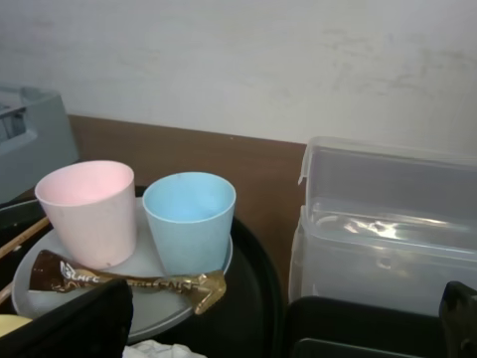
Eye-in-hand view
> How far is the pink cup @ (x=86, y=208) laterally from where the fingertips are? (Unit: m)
left 0.157 metres
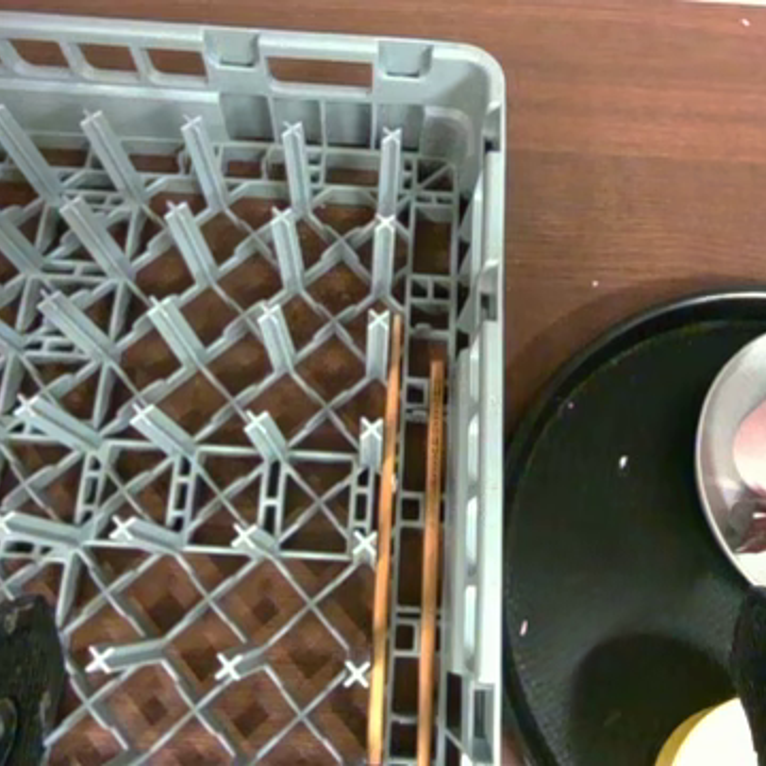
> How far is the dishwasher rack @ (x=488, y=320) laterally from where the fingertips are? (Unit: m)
right 0.042 metres
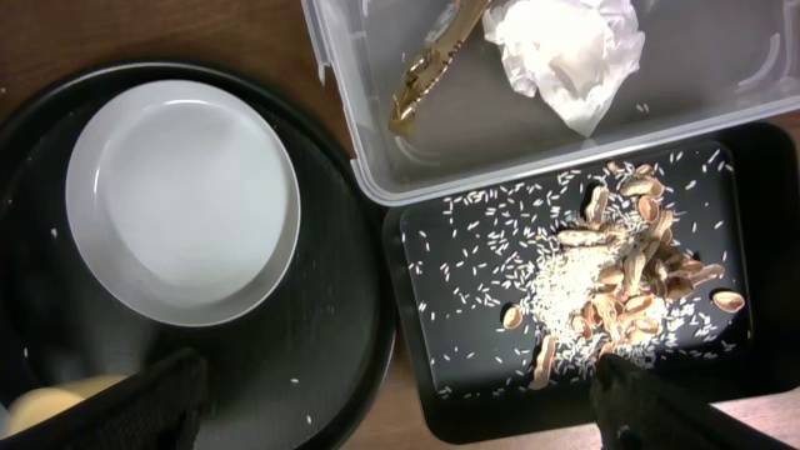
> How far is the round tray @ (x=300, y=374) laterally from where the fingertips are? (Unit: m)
left 0.081 metres
